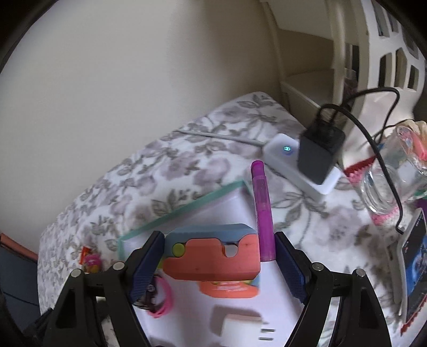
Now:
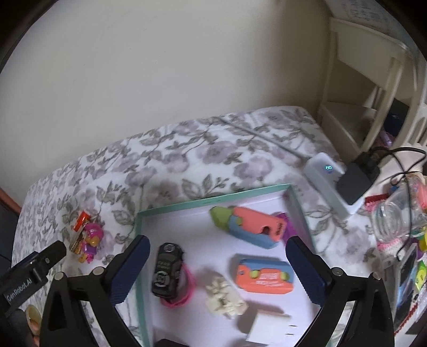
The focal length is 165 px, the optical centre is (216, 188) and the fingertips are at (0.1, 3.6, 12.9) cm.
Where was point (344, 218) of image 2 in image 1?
[320, 199]
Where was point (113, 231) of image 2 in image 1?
[108, 258]
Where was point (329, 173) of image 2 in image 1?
[289, 154]
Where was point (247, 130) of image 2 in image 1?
[204, 135]
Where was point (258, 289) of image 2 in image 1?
[221, 294]
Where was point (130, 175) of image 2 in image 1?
[113, 206]
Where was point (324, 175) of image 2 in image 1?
[282, 158]
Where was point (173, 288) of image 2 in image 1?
[150, 299]
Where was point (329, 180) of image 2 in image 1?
[290, 162]
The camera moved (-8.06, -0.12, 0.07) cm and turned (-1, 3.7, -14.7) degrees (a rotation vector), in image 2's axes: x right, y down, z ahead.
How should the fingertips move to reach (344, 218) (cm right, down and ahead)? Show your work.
Match in image 1: (320, 199)
Lens distortion: too large to triangulate
Depth by eye ≈ 19.1 cm
Right of the camera ≈ 19.5 cm
Down from the camera ≈ 4.6 cm
From the fingertips = (right, down, depth) - fingertips = (19.5, 4.6, 19.1) - (0.1, 3.6, 12.9) = (19.4, 1.0, 6.2) cm
Between the fingers? no
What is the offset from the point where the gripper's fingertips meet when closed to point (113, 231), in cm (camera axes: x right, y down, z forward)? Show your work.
Match in image 1: (108, 258)
Lens distortion: too large to triangulate
Depth by eye ≈ 24.5 cm
Right of the camera ≈ -18.3 cm
Down from the camera ≈ 7.7 cm
From the fingertips = (right, down, depth) - fingertips = (-18.3, 7.7, 24.5) - (0.1, 3.6, 12.9) = (-18.4, 4.1, 11.6) cm
Between the fingers? no
